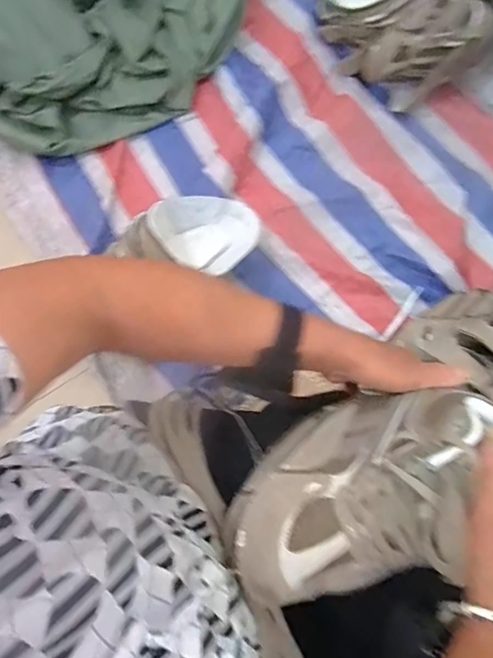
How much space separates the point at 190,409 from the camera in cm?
42.1

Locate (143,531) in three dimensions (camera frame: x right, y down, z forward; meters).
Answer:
(-0.061, 0.121, 0.259)

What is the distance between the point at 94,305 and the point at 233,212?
573mm

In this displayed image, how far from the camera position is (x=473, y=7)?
2.448ft

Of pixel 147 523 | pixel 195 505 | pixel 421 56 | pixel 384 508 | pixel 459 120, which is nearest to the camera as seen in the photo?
pixel 147 523

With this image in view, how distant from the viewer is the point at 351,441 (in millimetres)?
336

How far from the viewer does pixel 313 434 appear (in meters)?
0.353

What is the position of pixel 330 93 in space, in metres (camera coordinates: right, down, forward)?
(0.180, -0.504, 0.882)

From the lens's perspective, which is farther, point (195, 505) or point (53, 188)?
point (53, 188)

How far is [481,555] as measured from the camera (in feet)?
0.896

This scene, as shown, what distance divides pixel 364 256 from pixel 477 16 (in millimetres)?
480

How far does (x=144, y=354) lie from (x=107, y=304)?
0.049 m

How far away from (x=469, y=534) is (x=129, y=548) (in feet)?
0.712

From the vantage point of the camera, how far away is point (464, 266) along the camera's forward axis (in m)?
0.791

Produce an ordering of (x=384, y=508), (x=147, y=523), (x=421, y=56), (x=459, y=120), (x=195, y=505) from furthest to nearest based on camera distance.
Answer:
(x=459, y=120) → (x=421, y=56) → (x=195, y=505) → (x=384, y=508) → (x=147, y=523)

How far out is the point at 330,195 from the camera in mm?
858

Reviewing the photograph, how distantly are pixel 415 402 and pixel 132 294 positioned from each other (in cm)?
23.7

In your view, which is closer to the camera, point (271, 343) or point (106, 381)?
point (271, 343)

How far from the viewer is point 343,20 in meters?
0.852

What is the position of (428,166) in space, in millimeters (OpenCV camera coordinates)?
(380, -340, 859)

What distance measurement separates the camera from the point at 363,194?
2.794 ft

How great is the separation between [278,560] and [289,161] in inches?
30.28

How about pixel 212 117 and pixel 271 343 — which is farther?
pixel 212 117
